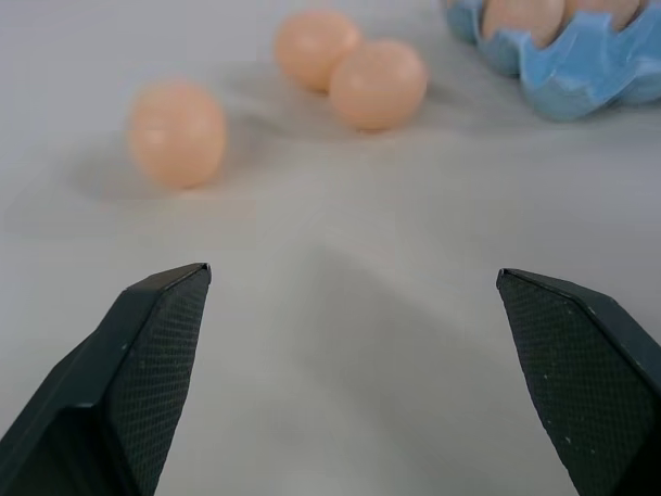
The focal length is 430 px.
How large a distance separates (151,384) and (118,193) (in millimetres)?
129

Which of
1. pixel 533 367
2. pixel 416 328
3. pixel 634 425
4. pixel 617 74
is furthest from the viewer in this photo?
pixel 617 74

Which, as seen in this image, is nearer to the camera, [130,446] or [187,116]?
[130,446]

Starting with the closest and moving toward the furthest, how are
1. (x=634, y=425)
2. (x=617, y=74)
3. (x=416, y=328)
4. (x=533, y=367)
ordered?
(x=634, y=425) < (x=533, y=367) < (x=416, y=328) < (x=617, y=74)

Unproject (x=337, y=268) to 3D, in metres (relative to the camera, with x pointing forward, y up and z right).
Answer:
(0.148, -0.007, 0.002)

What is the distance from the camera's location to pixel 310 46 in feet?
0.69

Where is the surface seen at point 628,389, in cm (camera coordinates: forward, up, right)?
(6.1, -2.0, 4.3)

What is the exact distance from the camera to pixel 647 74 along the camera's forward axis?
0.654 ft

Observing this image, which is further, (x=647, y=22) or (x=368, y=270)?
(x=647, y=22)

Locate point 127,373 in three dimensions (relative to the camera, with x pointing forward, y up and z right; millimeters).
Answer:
(61, -18, -29)

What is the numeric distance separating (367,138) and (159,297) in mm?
144

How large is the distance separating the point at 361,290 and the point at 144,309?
82mm

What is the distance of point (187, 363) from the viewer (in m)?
0.09

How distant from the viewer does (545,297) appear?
0.08 meters

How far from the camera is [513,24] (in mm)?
226

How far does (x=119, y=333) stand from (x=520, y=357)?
0.08m

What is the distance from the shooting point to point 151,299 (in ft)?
0.24

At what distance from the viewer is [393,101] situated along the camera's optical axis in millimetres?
195

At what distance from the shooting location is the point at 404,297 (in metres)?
0.14

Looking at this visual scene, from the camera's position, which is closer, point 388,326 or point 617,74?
point 388,326

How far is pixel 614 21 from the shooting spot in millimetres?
212

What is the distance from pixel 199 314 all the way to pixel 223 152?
0.365ft
